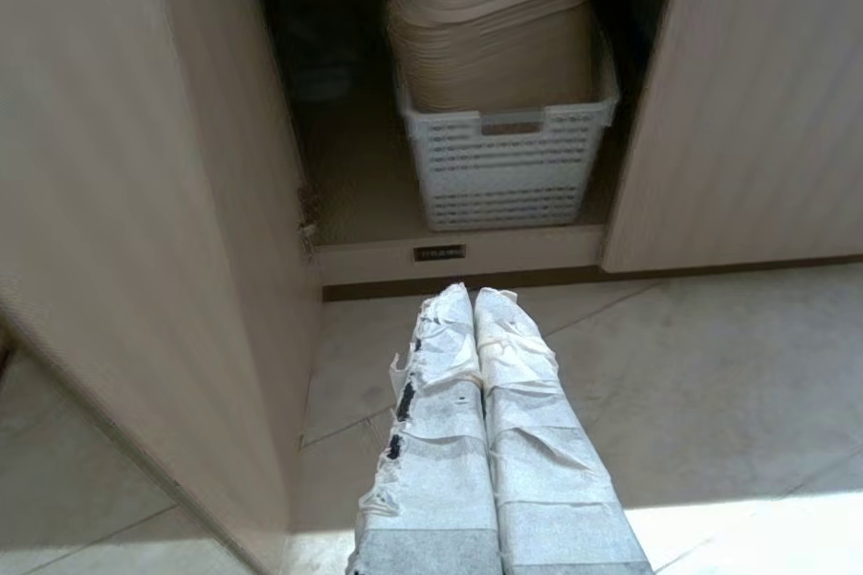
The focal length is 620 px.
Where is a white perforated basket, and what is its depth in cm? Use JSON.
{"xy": [501, 176], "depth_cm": 82.6}
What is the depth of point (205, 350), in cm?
49.6
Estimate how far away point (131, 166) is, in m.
0.390
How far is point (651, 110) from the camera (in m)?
0.667
